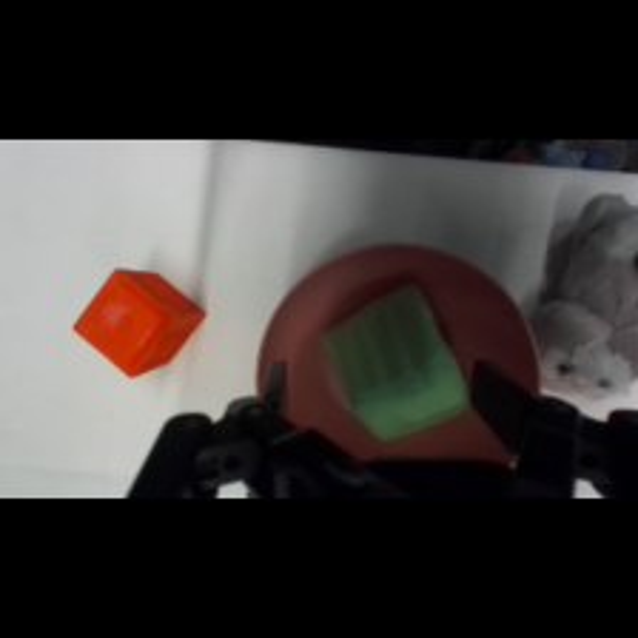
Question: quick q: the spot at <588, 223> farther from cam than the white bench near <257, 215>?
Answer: No

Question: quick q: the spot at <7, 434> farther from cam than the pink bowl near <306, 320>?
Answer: Yes

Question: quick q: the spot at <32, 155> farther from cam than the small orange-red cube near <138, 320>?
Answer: Yes

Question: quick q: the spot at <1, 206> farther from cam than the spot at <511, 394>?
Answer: Yes

